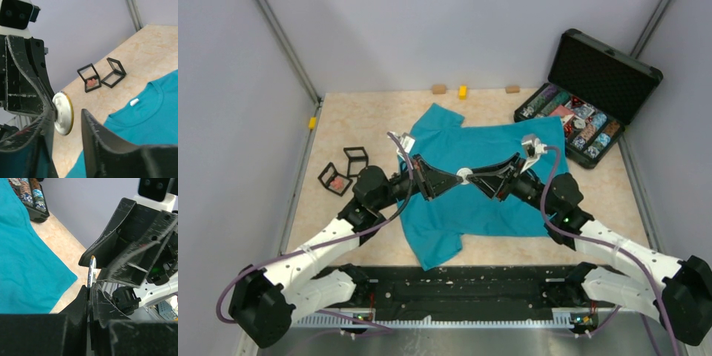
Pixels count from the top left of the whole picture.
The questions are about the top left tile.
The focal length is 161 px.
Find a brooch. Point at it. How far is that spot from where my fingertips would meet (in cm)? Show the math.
Where the fingertips would meet: pixel (66, 112), depth ≈ 14.9 cm
Brooch: pixel (63, 113), depth ≈ 14.9 cm
Ahead = object depth - fingertip depth = 14.9 - 14.9 = 0.0 cm
Right of the fingertips ≈ -0.3 cm
Down from the fingertips ≈ 0.1 cm
Total distance = sqrt(ahead^2 + right^2 + down^2) = sqrt(0.0^2 + (-0.3)^2 + 0.1^2) = 0.3 cm
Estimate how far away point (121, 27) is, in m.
0.832
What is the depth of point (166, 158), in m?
0.032
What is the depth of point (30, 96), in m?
0.192
